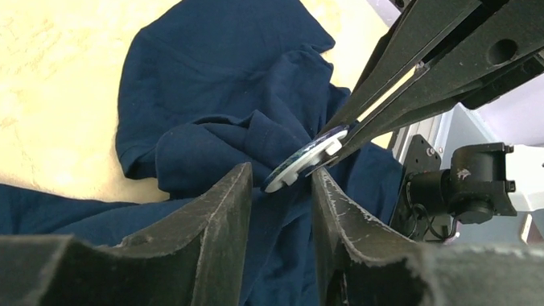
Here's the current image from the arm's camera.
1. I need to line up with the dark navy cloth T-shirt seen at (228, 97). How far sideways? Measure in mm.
67 millimetres left
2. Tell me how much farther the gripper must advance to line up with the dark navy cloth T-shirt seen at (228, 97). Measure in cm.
about 18.2 centimetres
